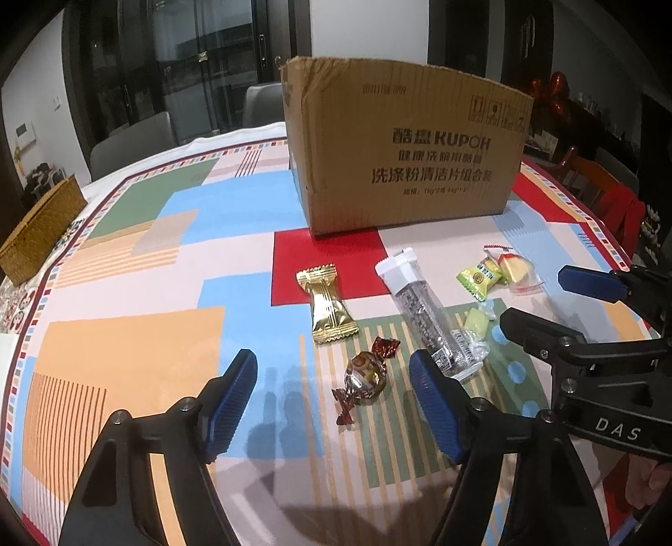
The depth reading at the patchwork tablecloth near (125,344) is 0.158 m.
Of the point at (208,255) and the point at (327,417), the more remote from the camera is the point at (208,255).
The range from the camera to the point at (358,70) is 0.126 m.
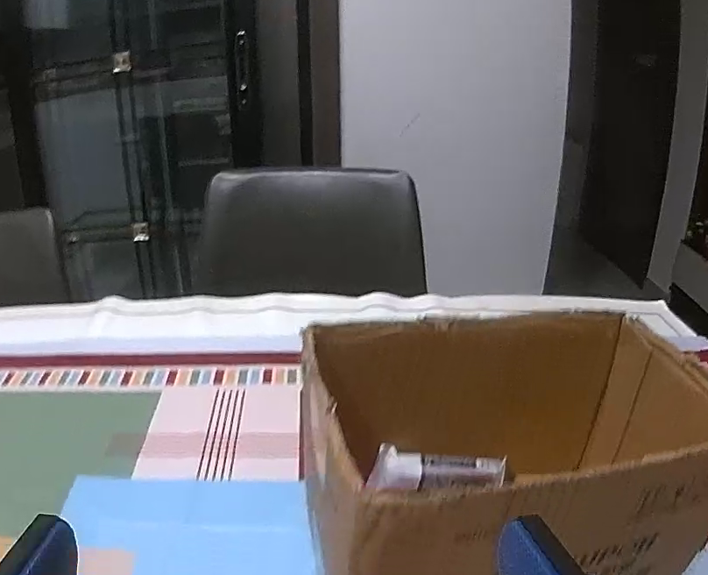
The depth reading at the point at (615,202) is 3.050 m.
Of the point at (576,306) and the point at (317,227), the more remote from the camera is the point at (317,227).
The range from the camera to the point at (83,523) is 0.335 m.
